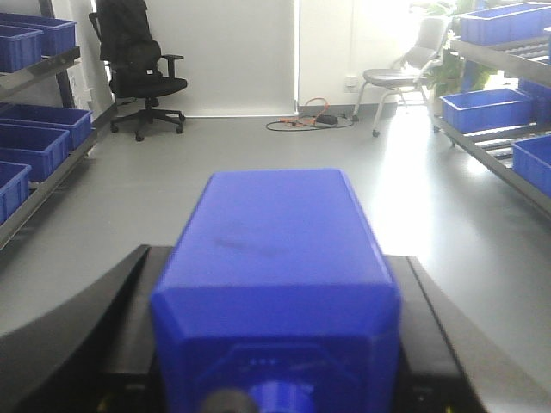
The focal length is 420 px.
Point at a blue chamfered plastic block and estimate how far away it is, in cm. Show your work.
Location: (276, 294)
Edge pixels: (153, 291), (399, 291)
Span in pixels = 399 - 153 = 246 px
True span ≈ 4.2 cm
Depth = focal length · true span / span in pixels = 420 · 4.2 / 246 = 7.2 cm
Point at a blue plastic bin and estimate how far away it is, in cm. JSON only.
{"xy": [500, 107], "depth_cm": 249.8}
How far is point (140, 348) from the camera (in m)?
0.079
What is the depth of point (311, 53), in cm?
352.8
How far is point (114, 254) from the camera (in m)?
1.828
